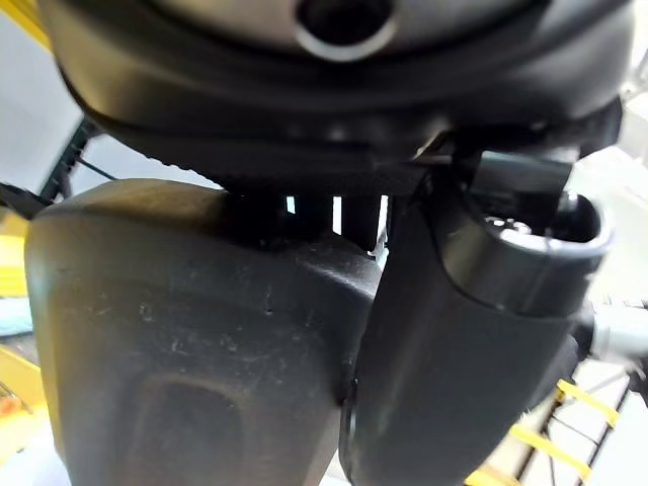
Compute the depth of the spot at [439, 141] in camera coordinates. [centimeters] I'd estimate 6.5 centimeters.
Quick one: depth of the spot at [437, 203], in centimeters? It's about 6.9 centimeters away.
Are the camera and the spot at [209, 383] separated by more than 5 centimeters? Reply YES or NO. YES.
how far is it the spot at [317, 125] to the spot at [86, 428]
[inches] That's roughly 6.7 inches.
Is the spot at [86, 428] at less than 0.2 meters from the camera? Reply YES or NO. YES.
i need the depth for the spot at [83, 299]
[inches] It's about 4.1 inches away.
